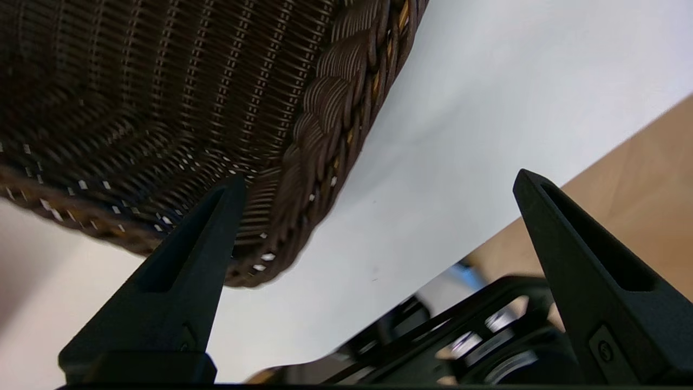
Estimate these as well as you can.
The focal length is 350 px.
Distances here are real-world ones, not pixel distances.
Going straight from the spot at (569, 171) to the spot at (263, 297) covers 26.3 centimetres.
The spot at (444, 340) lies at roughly 27.9 centimetres from the camera.
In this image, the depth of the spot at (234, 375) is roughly 31.9 centimetres.
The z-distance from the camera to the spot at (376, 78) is 16.3 centimetres.
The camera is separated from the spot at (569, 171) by 26.2 centimetres.
